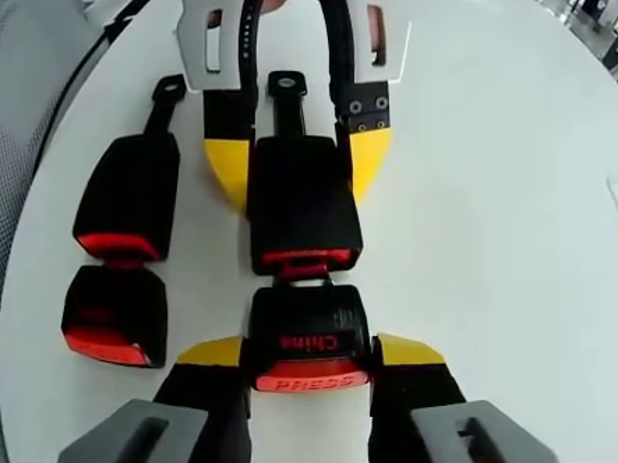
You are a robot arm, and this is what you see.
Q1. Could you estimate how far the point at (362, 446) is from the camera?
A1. 11.2 cm

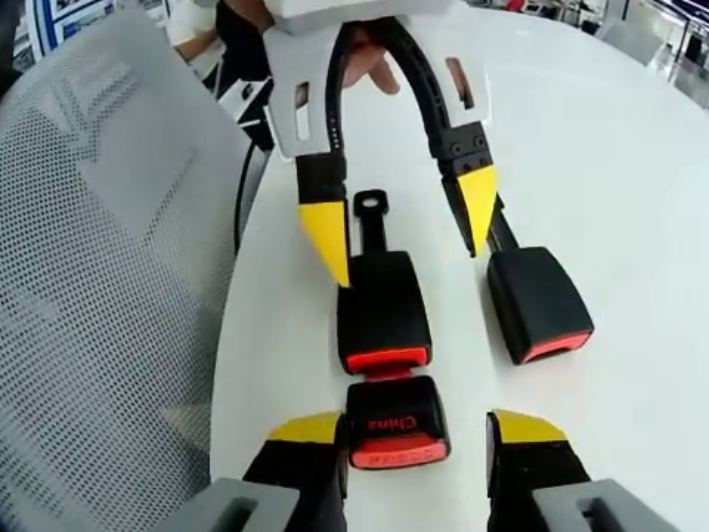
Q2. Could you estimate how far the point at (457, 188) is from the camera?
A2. 13.8 cm

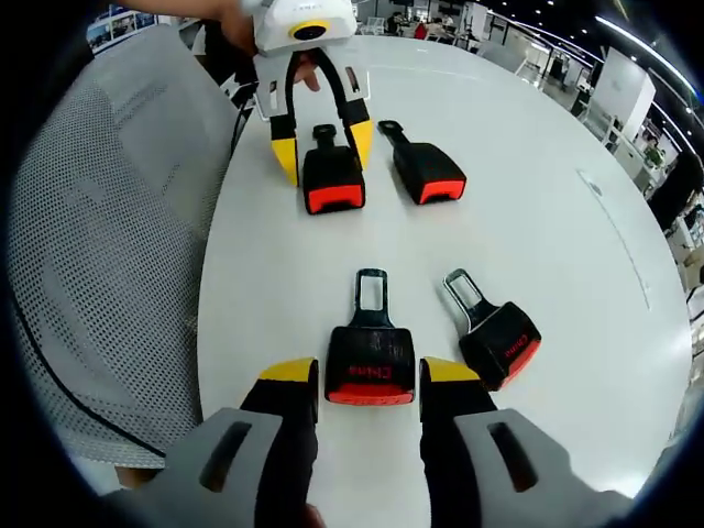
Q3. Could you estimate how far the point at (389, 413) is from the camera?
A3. 12.3 cm

